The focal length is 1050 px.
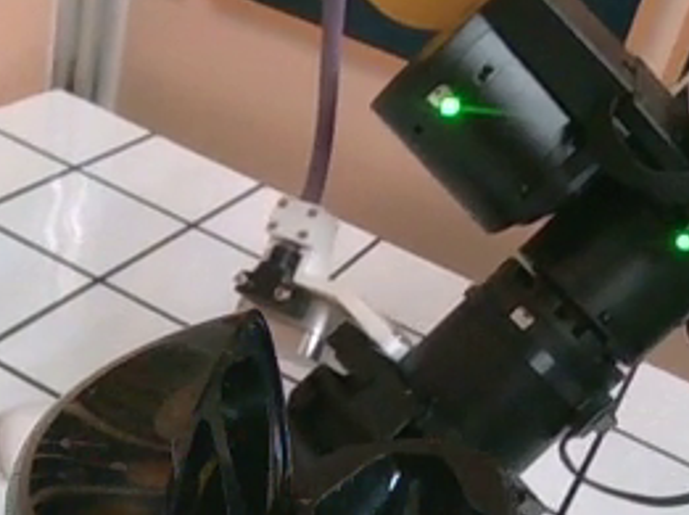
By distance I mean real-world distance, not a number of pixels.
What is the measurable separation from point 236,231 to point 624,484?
0.31 m

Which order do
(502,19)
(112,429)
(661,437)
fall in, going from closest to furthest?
(112,429)
(502,19)
(661,437)

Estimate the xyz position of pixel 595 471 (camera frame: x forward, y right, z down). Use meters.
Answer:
(0.581, 0.142, 0.121)

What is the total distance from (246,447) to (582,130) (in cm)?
25.4

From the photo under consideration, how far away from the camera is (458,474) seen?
9.5 cm

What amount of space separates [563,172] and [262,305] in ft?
0.40

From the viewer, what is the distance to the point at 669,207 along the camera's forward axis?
32.4 cm

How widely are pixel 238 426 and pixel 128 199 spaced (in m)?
0.65

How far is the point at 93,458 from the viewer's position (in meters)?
0.07

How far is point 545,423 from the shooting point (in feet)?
1.10

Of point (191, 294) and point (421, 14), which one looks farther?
point (421, 14)

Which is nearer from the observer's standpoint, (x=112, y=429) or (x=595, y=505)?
(x=112, y=429)

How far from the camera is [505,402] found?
0.33 meters

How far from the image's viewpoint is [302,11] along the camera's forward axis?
31.30 inches

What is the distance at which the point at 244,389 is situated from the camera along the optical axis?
0.09 m

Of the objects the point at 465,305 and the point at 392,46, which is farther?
the point at 392,46

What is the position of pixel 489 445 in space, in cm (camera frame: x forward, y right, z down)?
(33.3, 4.7, 6.1)

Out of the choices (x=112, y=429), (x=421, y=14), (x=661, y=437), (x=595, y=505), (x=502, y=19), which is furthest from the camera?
(x=421, y=14)

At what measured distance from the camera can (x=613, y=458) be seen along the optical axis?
1.951 ft

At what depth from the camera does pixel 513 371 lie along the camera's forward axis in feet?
1.08

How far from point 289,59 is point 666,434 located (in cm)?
39.9

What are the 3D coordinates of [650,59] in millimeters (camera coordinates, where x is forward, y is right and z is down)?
(699, 205, -132)

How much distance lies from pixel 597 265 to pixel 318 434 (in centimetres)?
10.5
